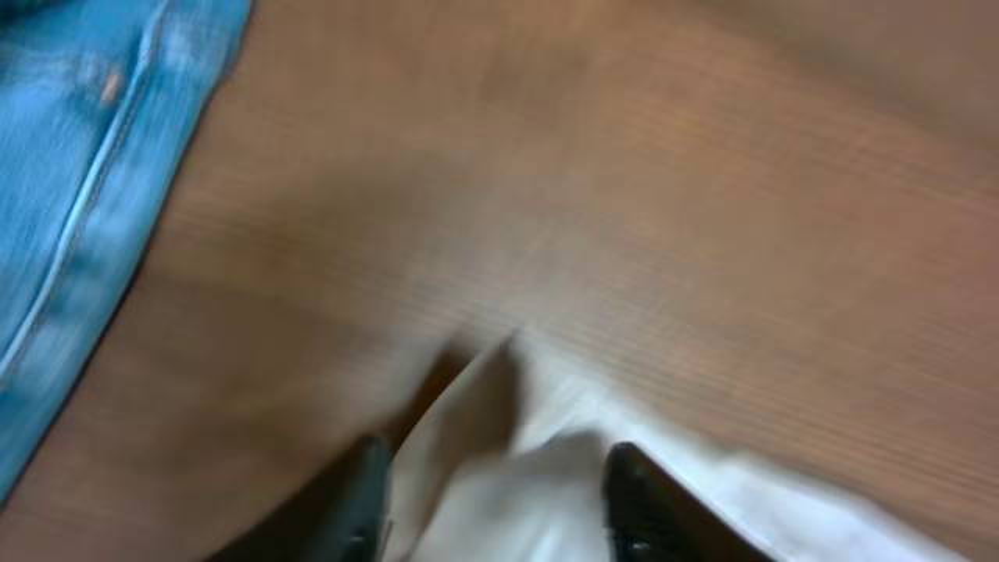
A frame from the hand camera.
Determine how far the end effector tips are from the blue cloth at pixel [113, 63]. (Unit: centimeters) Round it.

14 centimetres.

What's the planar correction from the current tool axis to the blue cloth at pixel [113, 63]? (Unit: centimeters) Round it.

Left: 10 centimetres, then up: 7 centimetres.

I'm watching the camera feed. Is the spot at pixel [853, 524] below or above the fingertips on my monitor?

Below.

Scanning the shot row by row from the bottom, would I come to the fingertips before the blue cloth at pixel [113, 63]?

Yes.

